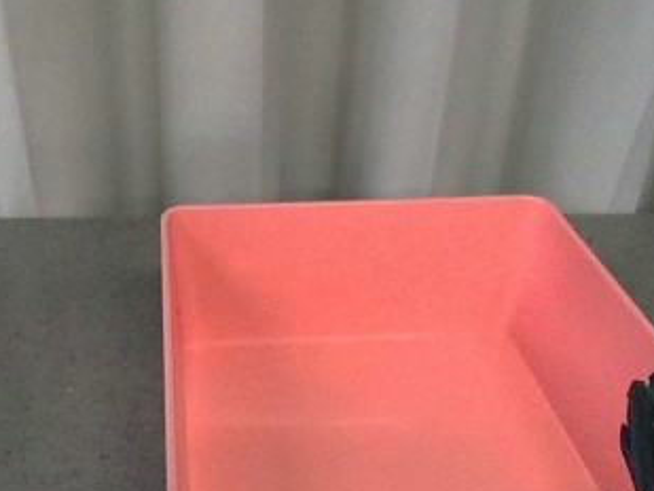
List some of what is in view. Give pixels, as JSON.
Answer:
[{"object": "bin", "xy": [354, 212]}]

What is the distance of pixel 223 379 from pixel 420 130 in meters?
0.274

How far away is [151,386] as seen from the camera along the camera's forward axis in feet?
1.732

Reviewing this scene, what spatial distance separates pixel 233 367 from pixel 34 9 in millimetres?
300

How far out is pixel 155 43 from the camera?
0.655 meters

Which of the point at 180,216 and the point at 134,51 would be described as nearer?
the point at 180,216

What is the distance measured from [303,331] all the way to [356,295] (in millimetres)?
44

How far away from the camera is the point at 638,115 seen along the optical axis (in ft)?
2.307

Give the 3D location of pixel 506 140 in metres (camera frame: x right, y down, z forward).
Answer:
(0.155, -0.093, 0.766)

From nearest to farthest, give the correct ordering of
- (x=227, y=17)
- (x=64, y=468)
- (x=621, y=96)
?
(x=64, y=468) → (x=227, y=17) → (x=621, y=96)

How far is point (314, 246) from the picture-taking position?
53.8 centimetres

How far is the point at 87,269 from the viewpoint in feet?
2.059

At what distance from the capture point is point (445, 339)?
588 millimetres

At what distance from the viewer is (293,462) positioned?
482 millimetres

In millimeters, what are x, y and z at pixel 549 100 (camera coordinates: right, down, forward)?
(182, -122, 731)

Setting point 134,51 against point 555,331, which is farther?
point 134,51

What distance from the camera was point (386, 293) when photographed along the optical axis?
56.7 centimetres

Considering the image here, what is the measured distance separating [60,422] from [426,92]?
0.371 meters
